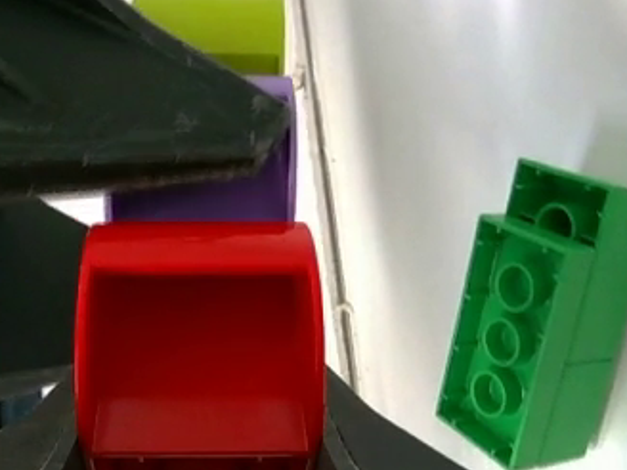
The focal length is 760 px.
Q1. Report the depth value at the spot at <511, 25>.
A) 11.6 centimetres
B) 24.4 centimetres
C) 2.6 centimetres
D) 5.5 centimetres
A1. B) 24.4 centimetres

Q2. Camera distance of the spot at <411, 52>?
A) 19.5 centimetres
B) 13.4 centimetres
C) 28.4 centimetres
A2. C) 28.4 centimetres

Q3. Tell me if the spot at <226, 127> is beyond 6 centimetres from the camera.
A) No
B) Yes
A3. B) Yes

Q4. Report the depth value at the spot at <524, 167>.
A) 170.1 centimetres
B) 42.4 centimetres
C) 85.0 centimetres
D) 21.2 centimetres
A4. D) 21.2 centimetres

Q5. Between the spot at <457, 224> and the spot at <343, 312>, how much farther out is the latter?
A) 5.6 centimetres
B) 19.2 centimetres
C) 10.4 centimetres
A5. A) 5.6 centimetres

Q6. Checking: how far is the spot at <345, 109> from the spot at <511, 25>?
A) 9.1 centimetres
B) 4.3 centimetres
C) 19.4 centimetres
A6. A) 9.1 centimetres

